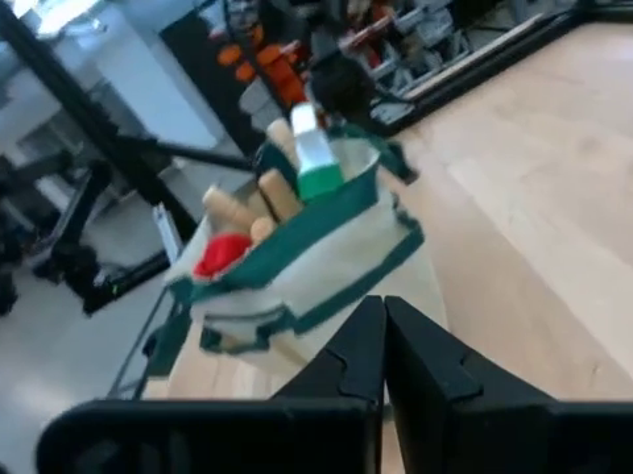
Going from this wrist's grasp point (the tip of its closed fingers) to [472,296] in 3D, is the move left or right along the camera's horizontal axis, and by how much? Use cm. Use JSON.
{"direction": "right", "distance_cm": 10.4}

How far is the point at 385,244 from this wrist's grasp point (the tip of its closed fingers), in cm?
14.2

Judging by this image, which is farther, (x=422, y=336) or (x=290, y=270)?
(x=290, y=270)

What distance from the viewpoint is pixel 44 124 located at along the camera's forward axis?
4.751 m

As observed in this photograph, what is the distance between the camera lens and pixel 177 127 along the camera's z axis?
551.4cm

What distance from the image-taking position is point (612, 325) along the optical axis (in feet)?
0.779

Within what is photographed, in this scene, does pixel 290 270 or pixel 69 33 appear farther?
pixel 69 33

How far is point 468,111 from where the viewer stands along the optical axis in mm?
606

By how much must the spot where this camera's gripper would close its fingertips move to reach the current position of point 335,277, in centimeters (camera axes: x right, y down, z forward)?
(-0.5, 0.4, 13.0)

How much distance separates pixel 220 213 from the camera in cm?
33.7

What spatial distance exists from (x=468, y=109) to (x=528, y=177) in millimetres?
249

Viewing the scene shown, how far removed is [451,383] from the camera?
0.061 meters

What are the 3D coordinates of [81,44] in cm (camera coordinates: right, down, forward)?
(-272.7, -224.4, 503.4)

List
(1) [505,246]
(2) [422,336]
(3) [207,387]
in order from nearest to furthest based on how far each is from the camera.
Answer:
(2) [422,336] < (1) [505,246] < (3) [207,387]

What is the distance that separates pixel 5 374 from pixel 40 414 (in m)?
1.397

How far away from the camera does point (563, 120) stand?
44.0 centimetres

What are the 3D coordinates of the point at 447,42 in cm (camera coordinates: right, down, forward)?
(68.3, -100.9, 216.1)

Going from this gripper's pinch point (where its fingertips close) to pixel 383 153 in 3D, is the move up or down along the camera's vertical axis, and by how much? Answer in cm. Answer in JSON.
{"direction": "up", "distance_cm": 7.3}

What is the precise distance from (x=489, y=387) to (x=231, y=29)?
20.82 inches

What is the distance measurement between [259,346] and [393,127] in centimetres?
53.7

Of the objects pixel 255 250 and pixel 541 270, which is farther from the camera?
pixel 541 270

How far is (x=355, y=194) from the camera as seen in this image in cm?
24.4

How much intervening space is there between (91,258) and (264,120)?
2156 millimetres

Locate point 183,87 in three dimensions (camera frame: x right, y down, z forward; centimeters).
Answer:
(-160.7, -182.4, 524.6)

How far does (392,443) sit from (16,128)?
224.23 inches

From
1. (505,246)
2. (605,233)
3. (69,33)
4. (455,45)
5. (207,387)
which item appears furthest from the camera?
(69,33)

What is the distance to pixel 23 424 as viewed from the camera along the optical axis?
287.7cm
